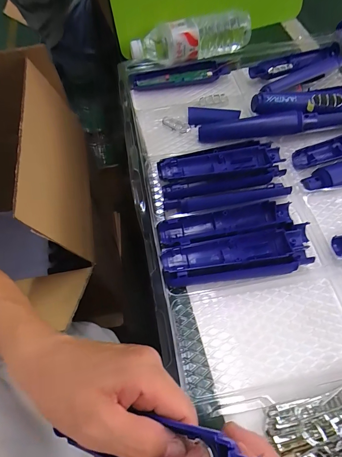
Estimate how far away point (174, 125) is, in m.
0.47
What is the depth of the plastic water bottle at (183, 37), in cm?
54.8
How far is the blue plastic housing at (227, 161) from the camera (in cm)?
40.6
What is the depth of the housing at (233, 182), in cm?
39.9
